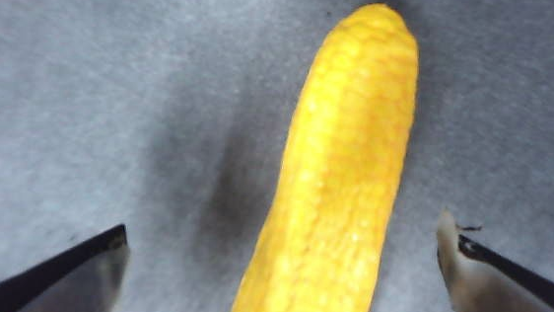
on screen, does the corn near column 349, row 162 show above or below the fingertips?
above
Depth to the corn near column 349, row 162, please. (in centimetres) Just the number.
11.7
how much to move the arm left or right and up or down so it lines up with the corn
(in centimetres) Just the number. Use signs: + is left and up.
-1.6, 2.8
